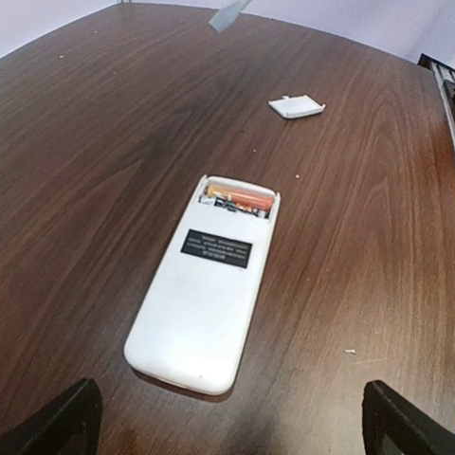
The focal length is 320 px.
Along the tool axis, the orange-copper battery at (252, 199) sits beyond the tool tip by 13.0cm.
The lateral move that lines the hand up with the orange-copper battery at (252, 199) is 1.3cm right.
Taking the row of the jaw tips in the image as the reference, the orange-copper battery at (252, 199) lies above it.
